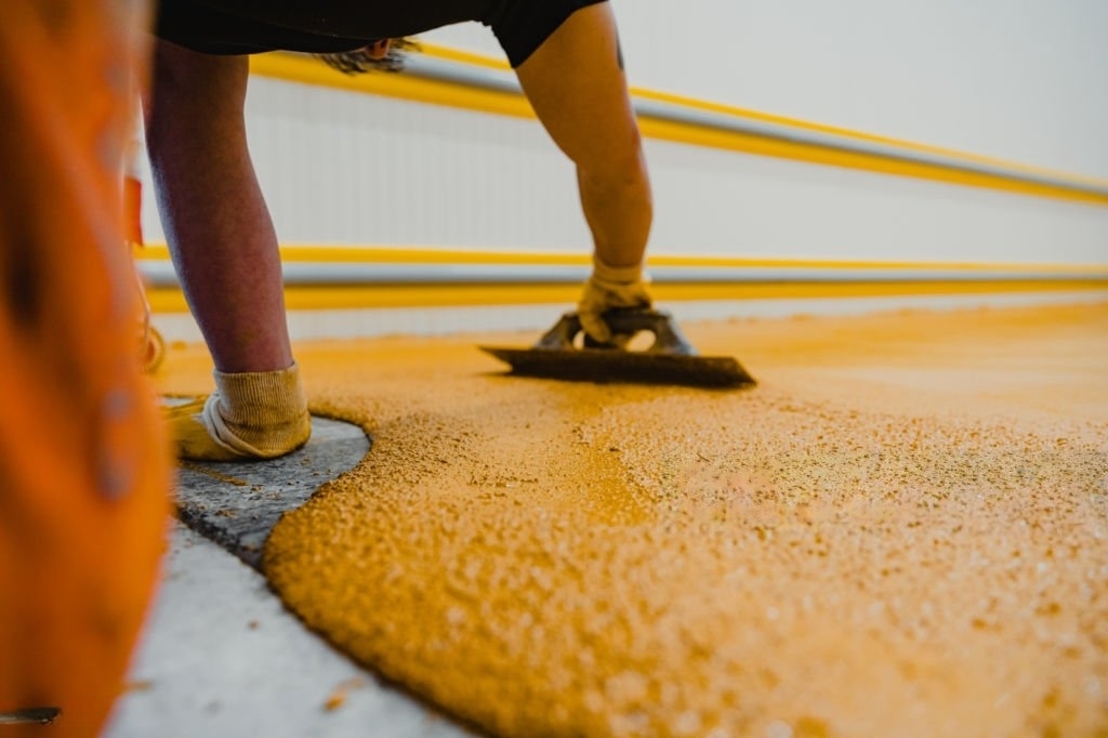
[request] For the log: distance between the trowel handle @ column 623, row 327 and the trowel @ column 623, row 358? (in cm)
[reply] Roughly 12.4 centimetres
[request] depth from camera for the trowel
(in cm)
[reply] Roughly 96.3 centimetres
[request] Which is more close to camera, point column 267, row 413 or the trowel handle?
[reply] Point column 267, row 413
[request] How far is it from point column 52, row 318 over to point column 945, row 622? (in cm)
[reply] Roughly 41.4 centimetres
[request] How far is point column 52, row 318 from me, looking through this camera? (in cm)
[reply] Roughly 37.2 centimetres
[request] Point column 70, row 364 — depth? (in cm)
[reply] Roughly 37.5 centimetres
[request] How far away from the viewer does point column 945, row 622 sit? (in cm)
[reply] Roughly 42.6 centimetres
